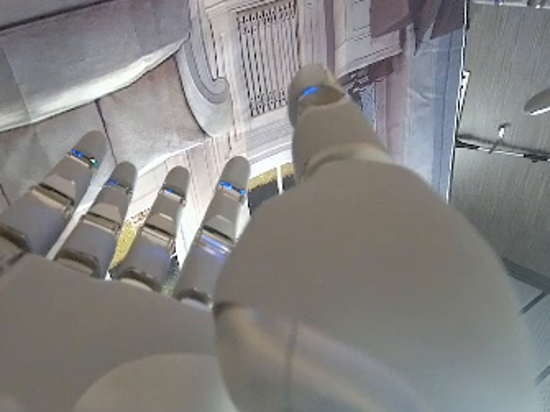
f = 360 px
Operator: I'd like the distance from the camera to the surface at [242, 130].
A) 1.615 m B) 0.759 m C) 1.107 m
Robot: B
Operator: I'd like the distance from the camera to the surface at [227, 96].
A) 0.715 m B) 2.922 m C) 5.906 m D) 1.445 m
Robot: A
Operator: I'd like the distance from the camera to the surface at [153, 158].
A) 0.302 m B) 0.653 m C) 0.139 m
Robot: B
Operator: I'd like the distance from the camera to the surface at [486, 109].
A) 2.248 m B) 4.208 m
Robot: A
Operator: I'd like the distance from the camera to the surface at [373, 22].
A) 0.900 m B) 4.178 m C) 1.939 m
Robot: A
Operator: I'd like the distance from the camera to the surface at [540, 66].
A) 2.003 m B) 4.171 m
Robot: A
